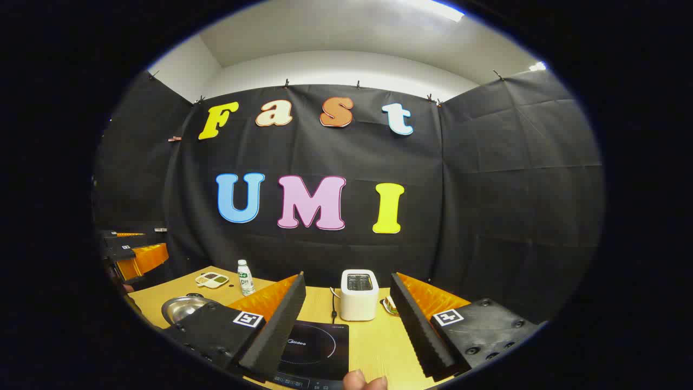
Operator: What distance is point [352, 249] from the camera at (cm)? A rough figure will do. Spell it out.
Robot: Ninety-four centimetres.
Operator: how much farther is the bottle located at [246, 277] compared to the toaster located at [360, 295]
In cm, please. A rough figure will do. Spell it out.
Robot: Ten centimetres.
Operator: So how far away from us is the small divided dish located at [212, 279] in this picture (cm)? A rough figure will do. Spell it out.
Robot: Sixty-one centimetres.
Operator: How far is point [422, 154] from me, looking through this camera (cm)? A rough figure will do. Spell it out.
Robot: Ninety-nine centimetres.
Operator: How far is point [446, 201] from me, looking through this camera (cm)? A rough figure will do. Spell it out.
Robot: Ninety-nine centimetres.
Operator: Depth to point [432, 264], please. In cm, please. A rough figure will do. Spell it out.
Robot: One hundred one centimetres.
